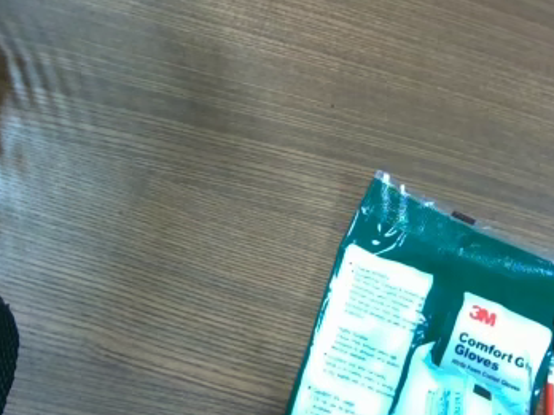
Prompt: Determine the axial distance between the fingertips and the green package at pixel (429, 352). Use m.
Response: 0.131

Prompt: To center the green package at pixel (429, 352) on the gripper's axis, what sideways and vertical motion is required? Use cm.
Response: right: 7.8, down: 15.5

